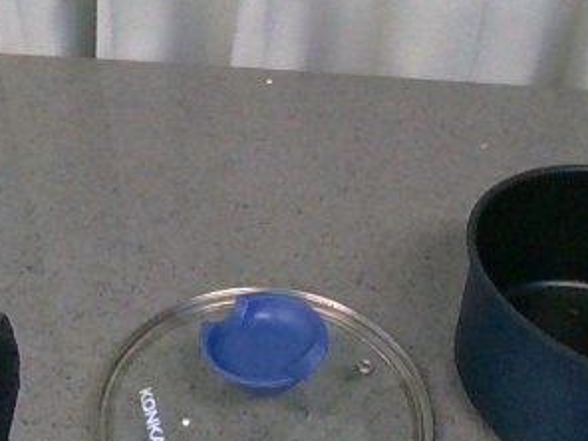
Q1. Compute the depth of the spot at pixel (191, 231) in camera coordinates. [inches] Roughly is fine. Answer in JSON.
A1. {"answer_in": 21}

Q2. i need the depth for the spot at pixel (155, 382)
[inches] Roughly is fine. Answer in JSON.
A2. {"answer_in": 16}

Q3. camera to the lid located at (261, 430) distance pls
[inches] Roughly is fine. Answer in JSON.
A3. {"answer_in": 15}

